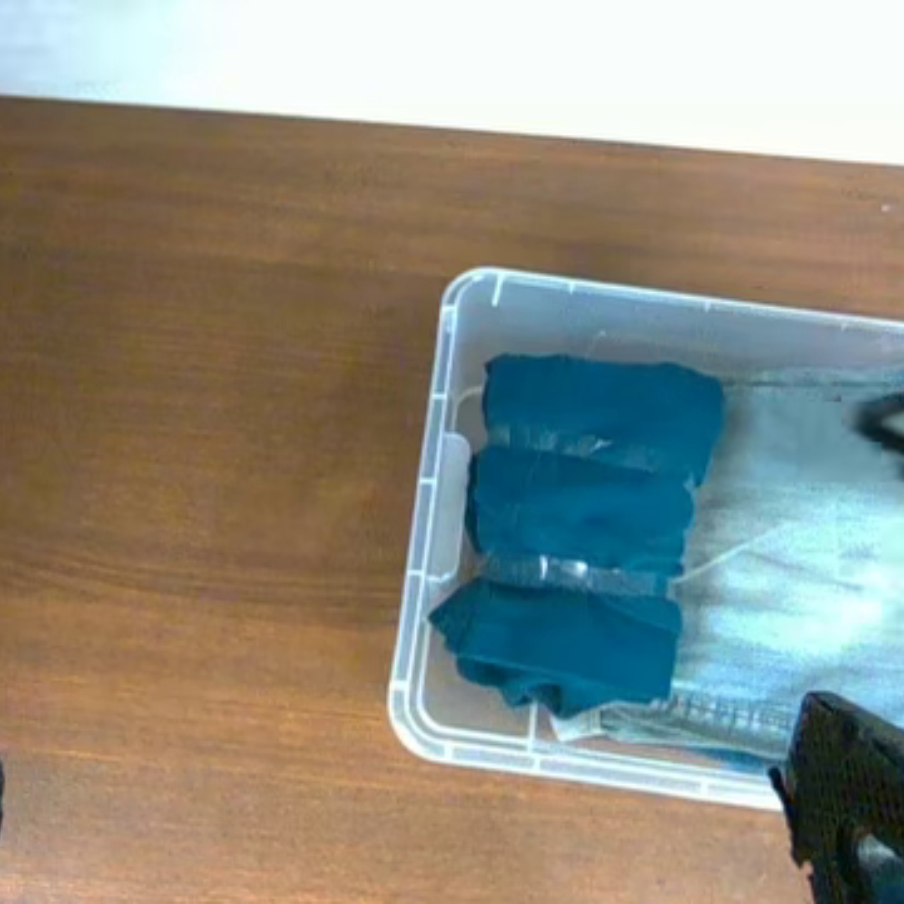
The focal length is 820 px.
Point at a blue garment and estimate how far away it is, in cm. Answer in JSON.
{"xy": [576, 651], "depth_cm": 42.8}
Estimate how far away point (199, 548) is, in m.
0.564
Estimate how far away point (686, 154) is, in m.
0.689
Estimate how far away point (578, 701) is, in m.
0.436
